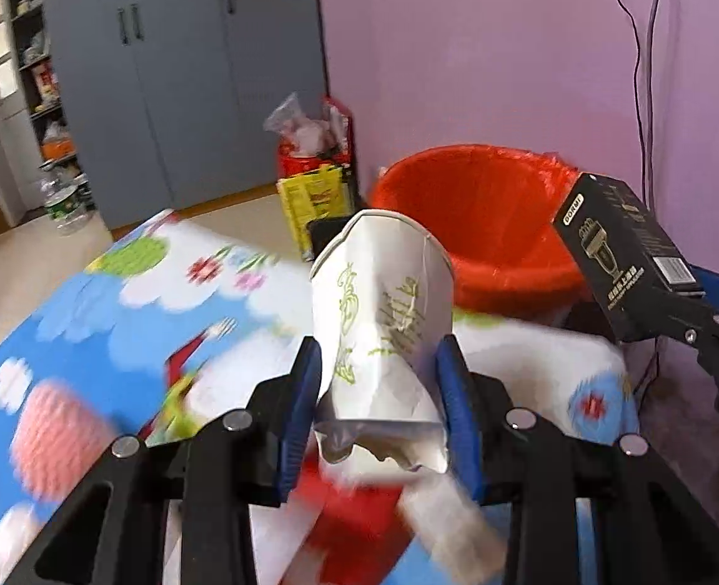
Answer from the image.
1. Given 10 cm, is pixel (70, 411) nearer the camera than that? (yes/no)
No
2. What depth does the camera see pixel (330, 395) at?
10.4 cm
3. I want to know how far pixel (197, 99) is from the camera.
138.9 cm
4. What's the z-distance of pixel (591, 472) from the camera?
6.1 cm
